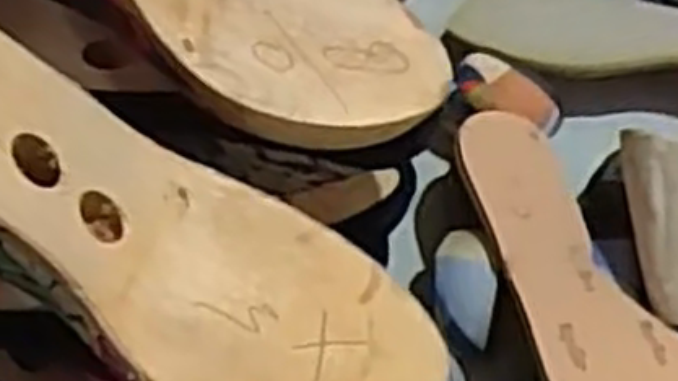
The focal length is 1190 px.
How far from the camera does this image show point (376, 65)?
0.433 m

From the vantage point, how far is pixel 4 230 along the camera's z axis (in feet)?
1.090

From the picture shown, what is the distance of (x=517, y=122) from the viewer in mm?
619

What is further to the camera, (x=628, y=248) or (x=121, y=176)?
(x=628, y=248)

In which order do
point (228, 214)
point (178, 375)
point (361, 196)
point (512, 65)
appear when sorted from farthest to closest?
point (512, 65)
point (361, 196)
point (228, 214)
point (178, 375)

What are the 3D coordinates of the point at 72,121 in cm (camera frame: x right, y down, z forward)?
(-8.1, -2.1, 35.9)

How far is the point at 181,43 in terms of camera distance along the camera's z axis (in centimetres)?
40.5

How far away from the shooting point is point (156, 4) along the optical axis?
40.2 centimetres

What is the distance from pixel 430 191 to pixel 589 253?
0.113 m

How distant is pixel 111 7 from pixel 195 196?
7.2cm

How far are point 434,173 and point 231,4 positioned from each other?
262mm

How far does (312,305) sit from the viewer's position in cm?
39.1

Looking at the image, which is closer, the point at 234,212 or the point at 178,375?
the point at 178,375

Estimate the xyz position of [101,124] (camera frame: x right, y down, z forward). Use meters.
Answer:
(-0.074, -0.020, 0.368)

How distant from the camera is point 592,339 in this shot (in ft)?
1.799

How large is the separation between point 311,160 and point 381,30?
0.056 meters

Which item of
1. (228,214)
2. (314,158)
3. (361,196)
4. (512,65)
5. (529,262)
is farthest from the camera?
(512,65)

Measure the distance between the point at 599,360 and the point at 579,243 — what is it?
0.065 meters

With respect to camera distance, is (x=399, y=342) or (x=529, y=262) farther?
(x=529, y=262)

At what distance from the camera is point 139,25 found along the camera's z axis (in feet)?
1.312

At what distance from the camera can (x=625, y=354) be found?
1.796ft

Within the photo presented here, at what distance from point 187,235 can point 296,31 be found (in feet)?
0.299

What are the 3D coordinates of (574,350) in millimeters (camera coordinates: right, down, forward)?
(104, 71, 541)
